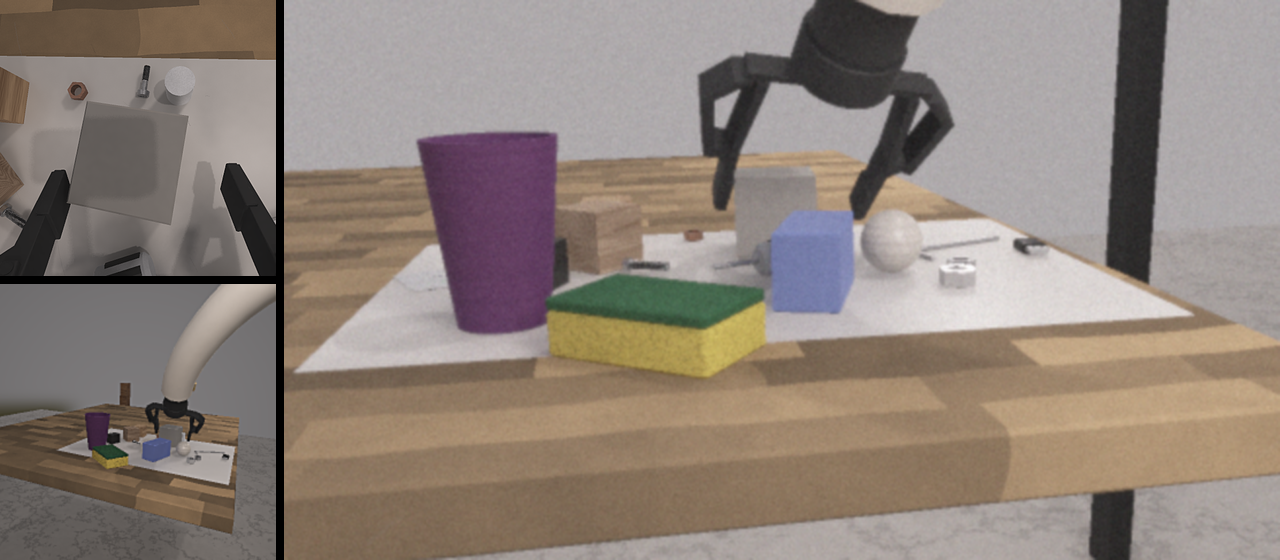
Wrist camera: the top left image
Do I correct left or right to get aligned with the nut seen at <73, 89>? left
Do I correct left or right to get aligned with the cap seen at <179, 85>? right
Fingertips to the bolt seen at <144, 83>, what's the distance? 7.5 cm
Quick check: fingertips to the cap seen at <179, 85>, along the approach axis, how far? 4.3 cm
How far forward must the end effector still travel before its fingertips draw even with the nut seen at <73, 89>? 7.6 cm
